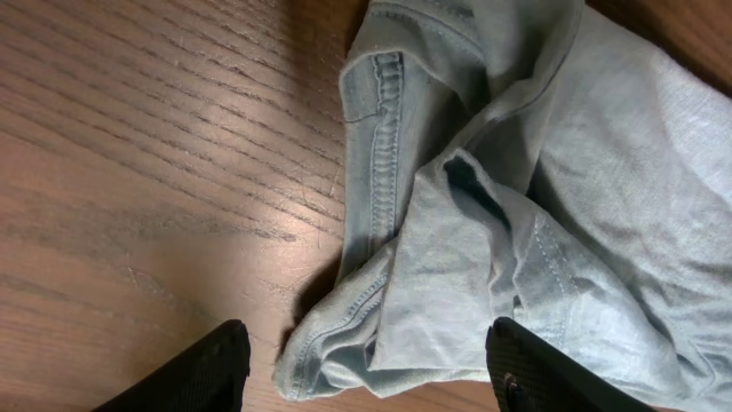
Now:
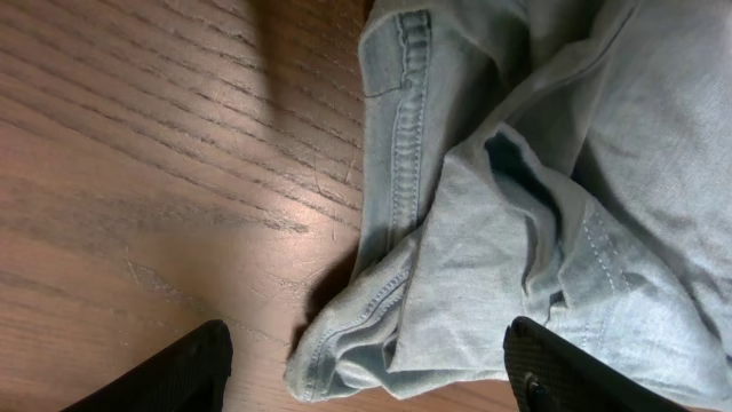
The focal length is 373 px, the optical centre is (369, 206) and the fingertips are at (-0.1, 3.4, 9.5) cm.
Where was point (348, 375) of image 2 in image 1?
[332, 376]
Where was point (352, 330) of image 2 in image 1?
[336, 331]
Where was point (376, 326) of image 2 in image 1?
[358, 328]
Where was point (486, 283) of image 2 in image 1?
[455, 288]
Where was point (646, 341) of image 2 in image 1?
[602, 341]
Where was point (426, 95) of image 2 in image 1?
[400, 120]
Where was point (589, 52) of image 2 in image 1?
[532, 89]
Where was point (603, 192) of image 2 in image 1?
[555, 207]
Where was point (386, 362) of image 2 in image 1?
[366, 361]
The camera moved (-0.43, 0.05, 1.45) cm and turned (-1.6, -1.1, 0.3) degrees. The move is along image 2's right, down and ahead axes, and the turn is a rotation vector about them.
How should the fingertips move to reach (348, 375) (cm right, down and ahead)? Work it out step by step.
Match in image 1: (332, 376)
Lens distortion: small
Without the rotation = (332, 376) rotated by (1.6, 1.1, -0.3) degrees = (340, 363)
Disparity in y = 363 - 375 = -12 px
Pixels from centre = 363 - 206 = 157 px
Depth = (focal length * move down - pixels from centre * move ahead) / disparity = (373 * 0.05 - 157 * 1.45) / (-12) = (18.65 - 227.65) / (-12) = -209 / (-12) = 17.4 cm
Right of the camera = (x - centre x) * depth / focal length = (348 - 369) * 17.4 / 373 = -1.0 cm
Down from the camera = (y - centre y) * depth / focal length = (375 - 206) * 17.4 / 373 = 7.9 cm
Offset = (right, down, depth) - fingertips = (-1.0, 7.9, 17.4) - (-0.1, 3.4, 9.5) = (-0.9, 4.5, 7.9) cm
Between the fingers? no
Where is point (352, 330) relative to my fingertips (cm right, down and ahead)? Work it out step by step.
Match in image 1: (336, 331)
Lens distortion: small, but the point shifts too little to triangulate reliably
Depth: about 15.4 cm
Right of the camera = (x - centre x) * depth / focal length = (352 - 369) * 15.4 / 373 = -0.7 cm
Down from the camera = (y - centre y) * depth / focal length = (330 - 206) * 15.4 / 373 = 5.1 cm
Offset = (right, down, depth) - fingertips = (-0.7, 5.1, 15.4) - (-0.1, 3.4, 9.5) = (-0.6, 1.7, 5.9) cm
Between the fingers? no
